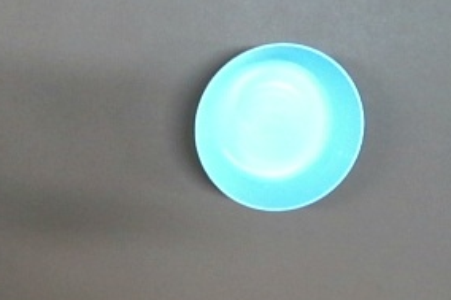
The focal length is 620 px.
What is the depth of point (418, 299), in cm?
50.6
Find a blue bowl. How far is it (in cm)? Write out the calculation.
Pixel: (280, 127)
Opposite edges: (194, 127), (364, 127)
Span in the image = 364 - 194 = 170 px
Real span: about 12.1 cm
Depth = focal length * real span / span in the image = 620 * 12.1 / 170 = 44.1 cm
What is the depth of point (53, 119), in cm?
48.1
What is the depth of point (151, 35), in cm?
46.1
